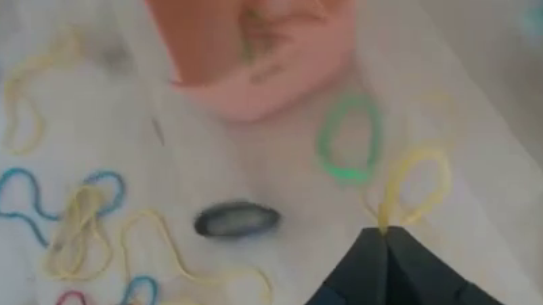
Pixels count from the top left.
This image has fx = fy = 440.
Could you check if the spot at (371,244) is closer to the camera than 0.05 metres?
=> No.
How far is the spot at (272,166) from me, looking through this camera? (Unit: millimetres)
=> 342 millimetres.
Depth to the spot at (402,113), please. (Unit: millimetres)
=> 327 millimetres.
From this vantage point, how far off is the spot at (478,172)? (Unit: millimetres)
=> 294 millimetres.
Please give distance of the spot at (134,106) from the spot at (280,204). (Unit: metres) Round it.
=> 0.16 metres.
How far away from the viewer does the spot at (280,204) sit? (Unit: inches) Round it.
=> 13 inches.
